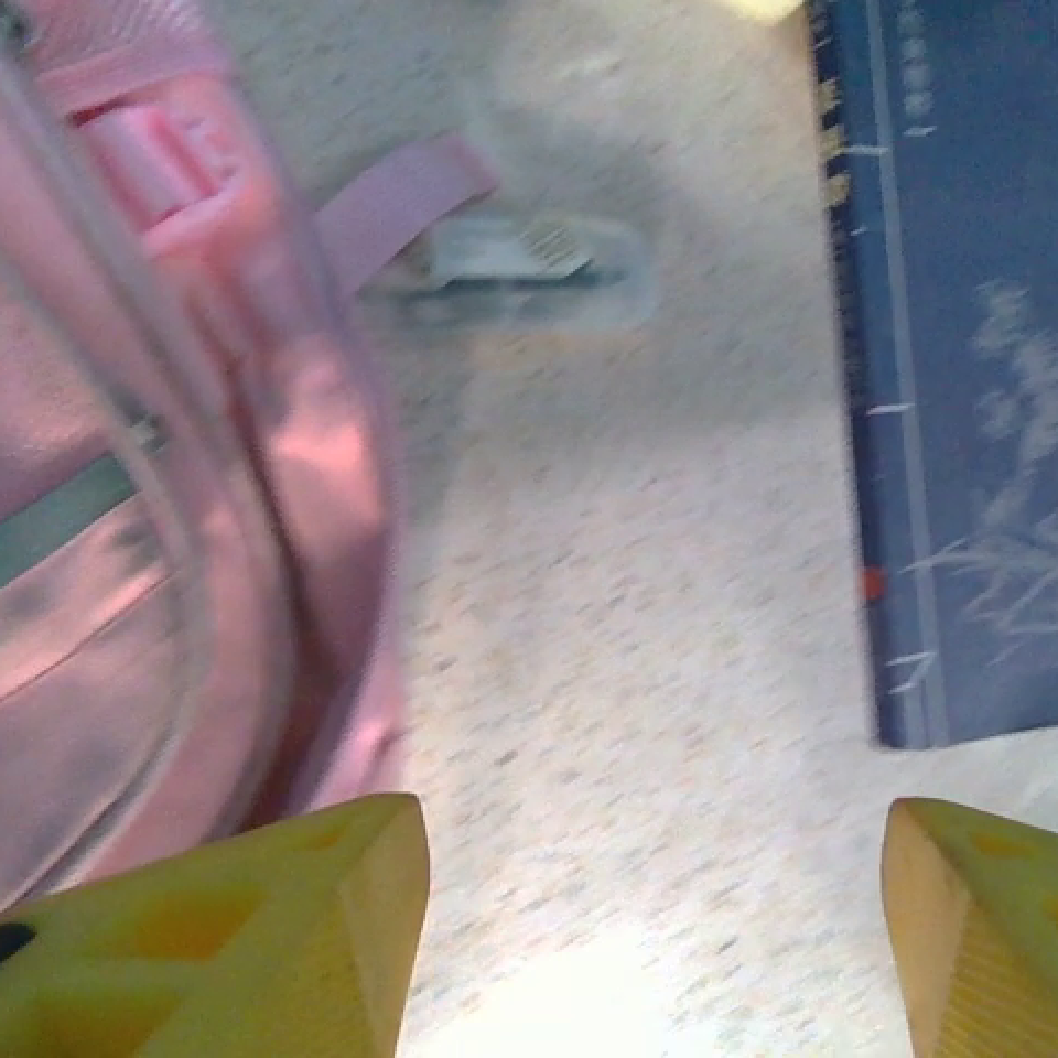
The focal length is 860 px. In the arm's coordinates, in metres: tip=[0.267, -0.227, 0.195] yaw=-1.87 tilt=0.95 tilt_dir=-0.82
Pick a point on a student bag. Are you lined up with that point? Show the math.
Student bag: pixel (115, 554)
Where the gripper would land if lowered vertically: (277, 812)
Error right in the picture: about -0.052 m
Error up in the picture: about 0.047 m
Picture right, in the arm's axes = (cos(yaw), sin(yaw)) = (cos(-1.87), sin(-1.87)) = (-0.295, -0.956)
Picture up, in the arm's axes = (-sin(yaw), cos(yaw)) = (0.956, -0.295)
Move = error right * picture right + error up * picture up = -0.052 * (-0.295, -0.956) + 0.047 * (0.956, -0.295) = (0.060, 0.036) m
New position = tip + move = (0.267, -0.227) + (0.060, 0.036) = (0.327, -0.191) m
Length of the move = sqrt(0.060^2 + 0.036^2) = 0.070 m
Lined up (within 0.02 m)? 0.070 >= 0.02, so no
